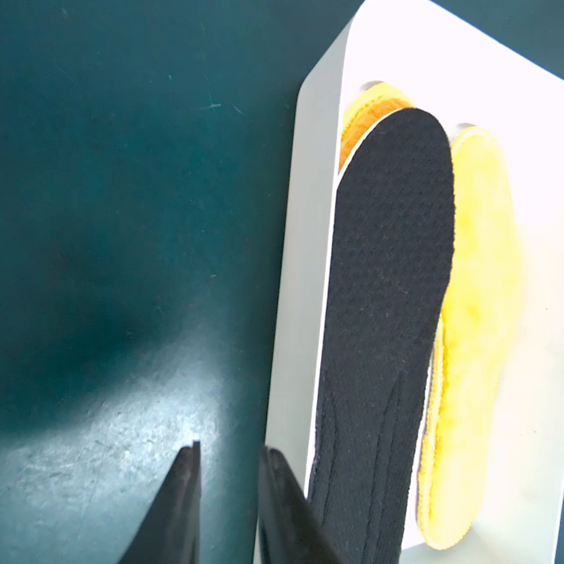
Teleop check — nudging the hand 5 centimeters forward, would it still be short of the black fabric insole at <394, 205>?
Yep.
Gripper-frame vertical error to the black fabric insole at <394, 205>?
Up: 5.1 centimeters.
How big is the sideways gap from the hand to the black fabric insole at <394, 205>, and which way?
Right: 7.3 centimeters.
